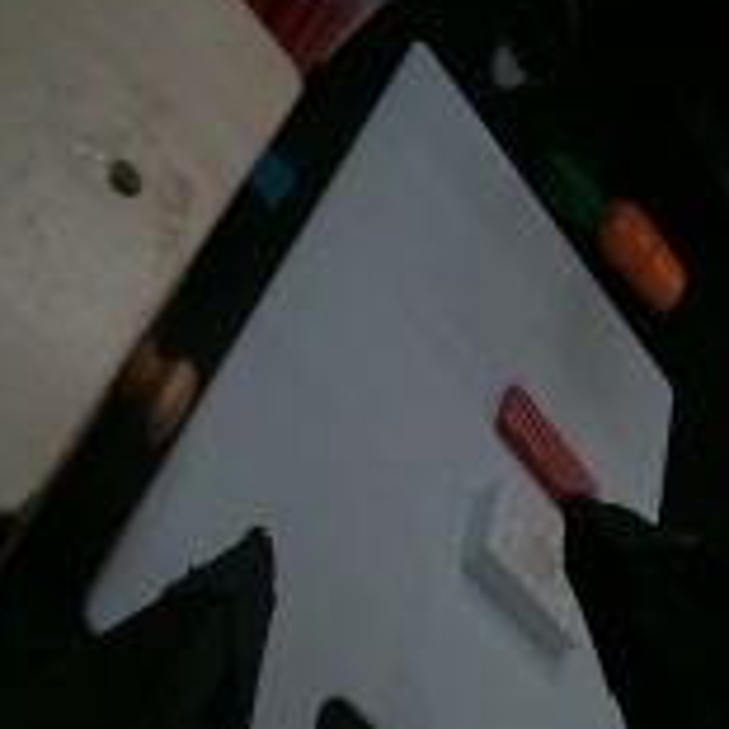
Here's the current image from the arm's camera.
Question: Pick the farther one: the surface at (322, 689) or the board seen at (369, 435). Answer in a sentence.
Answer: Of the surface at (322, 689) and the board seen at (369, 435), the more remote from the camera is the board seen at (369, 435).

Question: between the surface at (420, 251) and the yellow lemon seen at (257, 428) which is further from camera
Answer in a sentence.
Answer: I can't tell, because I don't see any yellow lemon.

